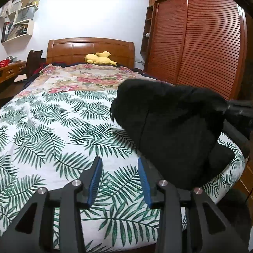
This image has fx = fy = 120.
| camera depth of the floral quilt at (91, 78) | 1054 millimetres |
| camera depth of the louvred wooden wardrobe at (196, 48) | 837 millimetres |
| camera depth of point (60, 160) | 229 millimetres |
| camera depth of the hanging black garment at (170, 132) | 219 millimetres |
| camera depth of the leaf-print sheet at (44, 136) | 282 millimetres |
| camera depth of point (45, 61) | 1338 millimetres |
